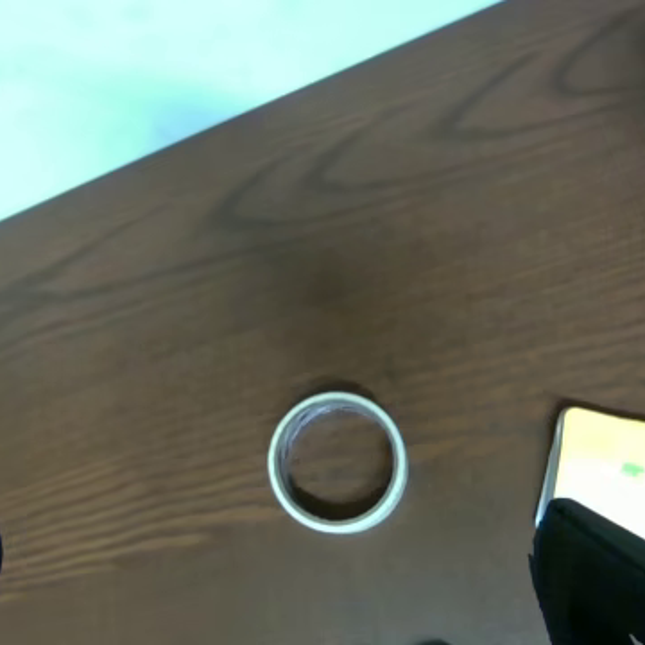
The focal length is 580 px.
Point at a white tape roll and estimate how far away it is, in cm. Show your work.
Position in the image: (334, 402)
Opposite edges: (267, 463), (407, 463)
Size in pixels = 407 - 267 = 140 px
Real size: about 9.1 cm
Depth = focal length * real size / size in pixels = 580 * 9.1 / 140 = 37.7 cm
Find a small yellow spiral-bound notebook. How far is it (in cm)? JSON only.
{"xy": [627, 468], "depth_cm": 33.5}
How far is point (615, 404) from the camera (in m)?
0.364
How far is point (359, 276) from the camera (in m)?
0.449
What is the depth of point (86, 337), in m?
0.505
